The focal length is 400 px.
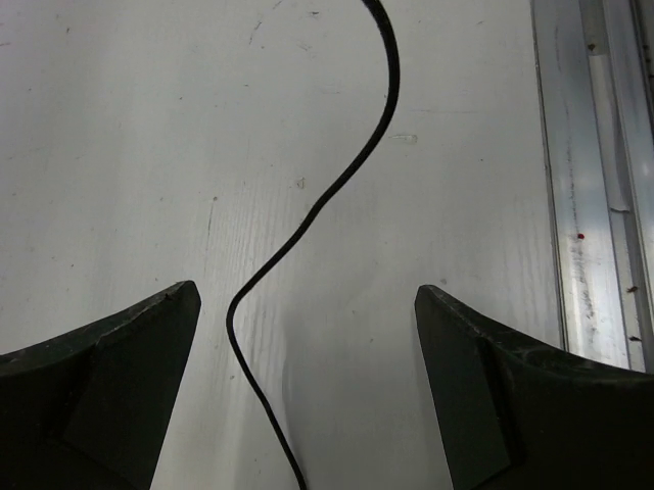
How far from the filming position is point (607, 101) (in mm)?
165

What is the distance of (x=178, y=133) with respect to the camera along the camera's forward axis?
0.230 metres

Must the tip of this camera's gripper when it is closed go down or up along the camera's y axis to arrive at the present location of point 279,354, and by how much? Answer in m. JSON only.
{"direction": "down", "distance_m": 0.030}

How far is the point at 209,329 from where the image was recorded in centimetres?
19.2

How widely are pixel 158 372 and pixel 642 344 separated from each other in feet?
0.531

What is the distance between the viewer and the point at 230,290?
194 mm

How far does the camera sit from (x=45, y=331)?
226 millimetres

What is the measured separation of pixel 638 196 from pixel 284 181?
0.483 feet

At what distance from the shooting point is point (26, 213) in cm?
25.5

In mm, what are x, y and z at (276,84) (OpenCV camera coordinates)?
(-23, -89, 216)

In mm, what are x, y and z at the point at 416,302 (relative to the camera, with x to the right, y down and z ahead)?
(37, 21, 154)

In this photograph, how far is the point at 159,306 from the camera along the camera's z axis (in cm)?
11.8

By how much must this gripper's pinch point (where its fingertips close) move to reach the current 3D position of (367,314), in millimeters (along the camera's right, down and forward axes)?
(26, 11, 21)

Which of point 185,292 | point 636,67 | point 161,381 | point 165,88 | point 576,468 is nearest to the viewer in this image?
point 576,468

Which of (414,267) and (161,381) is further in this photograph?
(414,267)

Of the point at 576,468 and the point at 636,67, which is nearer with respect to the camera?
the point at 576,468

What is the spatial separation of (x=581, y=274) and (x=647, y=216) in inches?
1.24

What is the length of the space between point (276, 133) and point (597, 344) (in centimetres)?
16.7

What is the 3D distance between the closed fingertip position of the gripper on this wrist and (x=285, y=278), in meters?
0.038

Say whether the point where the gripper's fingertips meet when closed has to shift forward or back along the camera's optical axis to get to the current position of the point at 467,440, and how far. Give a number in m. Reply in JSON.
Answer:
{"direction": "back", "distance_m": 0.051}

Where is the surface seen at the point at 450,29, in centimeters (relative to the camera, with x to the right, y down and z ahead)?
(6.3, -10.5, 19.0)

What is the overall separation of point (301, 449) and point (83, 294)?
149 mm

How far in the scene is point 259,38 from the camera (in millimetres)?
228

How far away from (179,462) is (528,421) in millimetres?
164

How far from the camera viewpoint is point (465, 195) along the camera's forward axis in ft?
0.554

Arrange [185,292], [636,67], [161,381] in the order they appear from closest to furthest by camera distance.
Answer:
[161,381] < [185,292] < [636,67]
